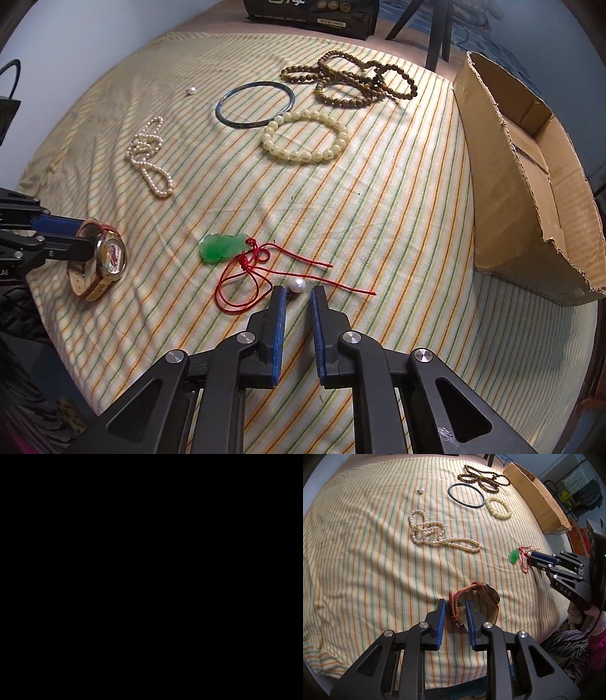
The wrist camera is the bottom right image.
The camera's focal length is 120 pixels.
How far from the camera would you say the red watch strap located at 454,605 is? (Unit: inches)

4.5 inches, roughly.

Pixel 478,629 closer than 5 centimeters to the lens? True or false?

False.

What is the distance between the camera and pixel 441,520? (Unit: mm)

147 millimeters from the camera.

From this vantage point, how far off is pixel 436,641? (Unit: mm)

The camera is 67 millimeters from pixel 436,641.

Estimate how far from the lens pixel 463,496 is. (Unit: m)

Looks like 0.170 meters.

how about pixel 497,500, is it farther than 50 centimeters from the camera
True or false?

False.

